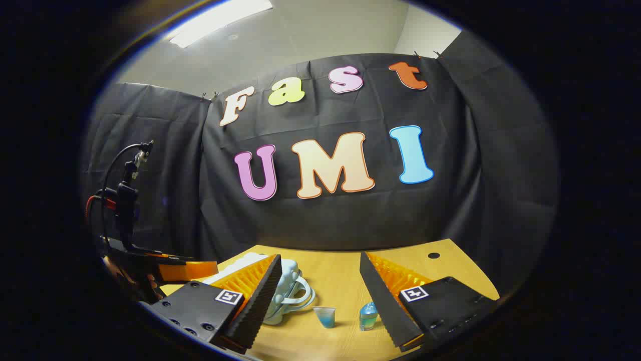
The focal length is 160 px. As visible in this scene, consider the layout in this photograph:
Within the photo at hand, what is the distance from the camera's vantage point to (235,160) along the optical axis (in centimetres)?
86.5

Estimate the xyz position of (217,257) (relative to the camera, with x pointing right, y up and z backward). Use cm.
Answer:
(-86.9, -68.7, -100.7)

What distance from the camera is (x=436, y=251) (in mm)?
520

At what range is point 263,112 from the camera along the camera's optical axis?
0.826m

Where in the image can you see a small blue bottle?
(368, 316)

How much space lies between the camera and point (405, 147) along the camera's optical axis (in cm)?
64.2

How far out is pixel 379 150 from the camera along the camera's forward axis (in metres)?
0.687

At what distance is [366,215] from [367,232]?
0.325 ft

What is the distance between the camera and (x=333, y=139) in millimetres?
743

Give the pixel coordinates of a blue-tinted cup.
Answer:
[325,317]

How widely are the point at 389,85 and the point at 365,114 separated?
0.262 meters

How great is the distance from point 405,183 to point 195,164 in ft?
4.504

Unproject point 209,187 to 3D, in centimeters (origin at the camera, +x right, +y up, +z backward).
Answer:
(-80.5, -1.0, -96.2)

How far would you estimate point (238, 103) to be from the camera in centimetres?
87.2

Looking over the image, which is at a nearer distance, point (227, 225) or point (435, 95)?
point (435, 95)

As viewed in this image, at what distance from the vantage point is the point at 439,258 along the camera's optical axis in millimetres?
456

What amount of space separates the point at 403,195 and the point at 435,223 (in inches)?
9.94

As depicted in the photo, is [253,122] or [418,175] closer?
[418,175]

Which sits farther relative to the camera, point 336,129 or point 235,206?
point 235,206
